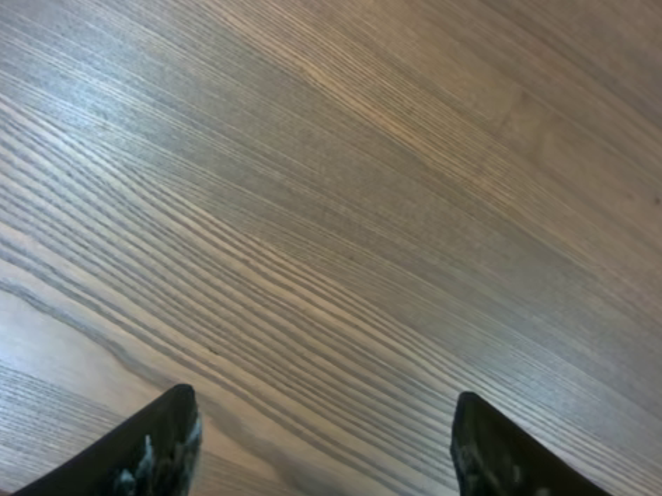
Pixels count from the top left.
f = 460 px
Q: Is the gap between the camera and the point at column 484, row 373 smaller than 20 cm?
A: No.
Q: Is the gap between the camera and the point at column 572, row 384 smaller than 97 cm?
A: Yes.
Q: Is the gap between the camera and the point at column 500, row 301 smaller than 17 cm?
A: No.
